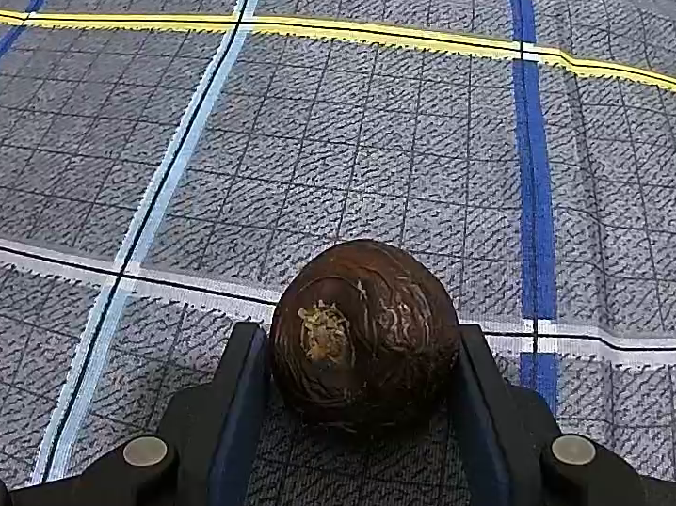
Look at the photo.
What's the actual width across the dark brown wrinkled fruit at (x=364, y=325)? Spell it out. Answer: Four centimetres
